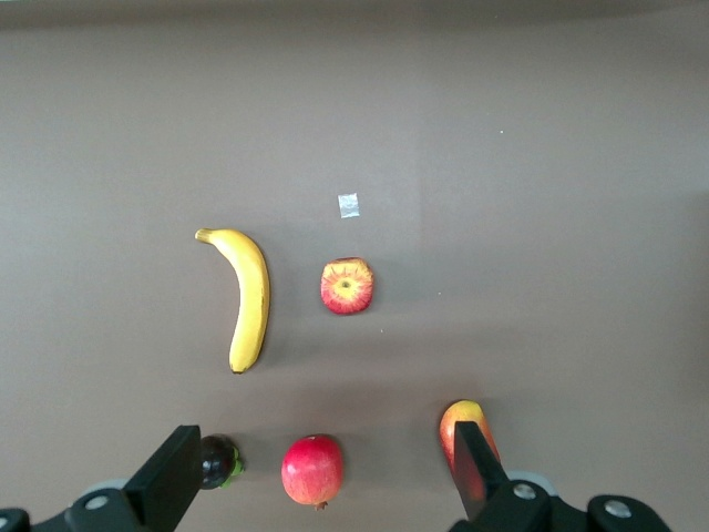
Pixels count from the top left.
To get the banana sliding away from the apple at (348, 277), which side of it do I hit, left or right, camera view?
right
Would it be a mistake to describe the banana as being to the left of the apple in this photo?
no
